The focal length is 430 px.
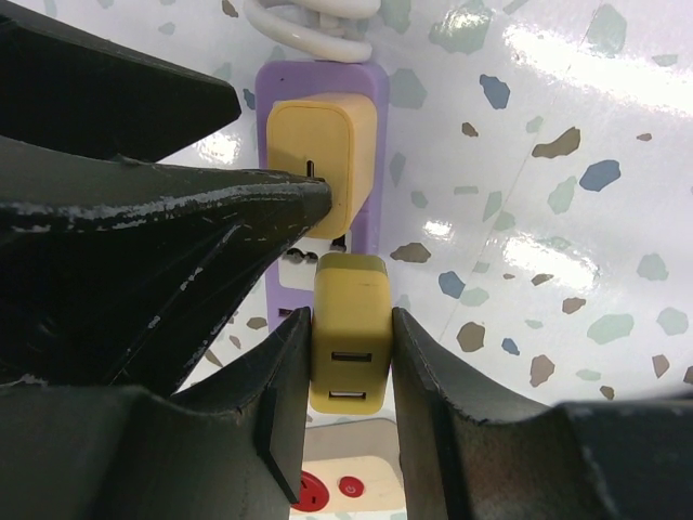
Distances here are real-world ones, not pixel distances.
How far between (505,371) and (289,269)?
12.9 centimetres

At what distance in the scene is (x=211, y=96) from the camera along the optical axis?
0.14 meters

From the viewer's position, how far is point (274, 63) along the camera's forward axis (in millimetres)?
160

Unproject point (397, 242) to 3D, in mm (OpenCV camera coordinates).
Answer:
(21, -12, 213)

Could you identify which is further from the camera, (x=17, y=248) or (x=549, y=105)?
(x=549, y=105)

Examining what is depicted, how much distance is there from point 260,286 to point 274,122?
13.2 cm

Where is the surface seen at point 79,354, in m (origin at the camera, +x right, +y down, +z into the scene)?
(-0.055, 0.018, 0.084)

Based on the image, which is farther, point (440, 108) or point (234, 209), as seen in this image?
point (440, 108)

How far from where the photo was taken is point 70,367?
8.2cm

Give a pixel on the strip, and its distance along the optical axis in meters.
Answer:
[374, 87], 0.156 meters

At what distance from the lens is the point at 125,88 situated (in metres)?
0.12

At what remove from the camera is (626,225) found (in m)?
0.18

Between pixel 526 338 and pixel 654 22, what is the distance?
0.471 feet

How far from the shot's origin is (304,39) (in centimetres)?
14.5

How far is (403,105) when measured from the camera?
0.607ft

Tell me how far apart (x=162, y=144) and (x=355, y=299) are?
0.273ft

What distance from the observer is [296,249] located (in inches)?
7.56

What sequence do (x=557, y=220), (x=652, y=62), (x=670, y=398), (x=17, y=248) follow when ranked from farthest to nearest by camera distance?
(x=670, y=398) > (x=557, y=220) > (x=652, y=62) > (x=17, y=248)
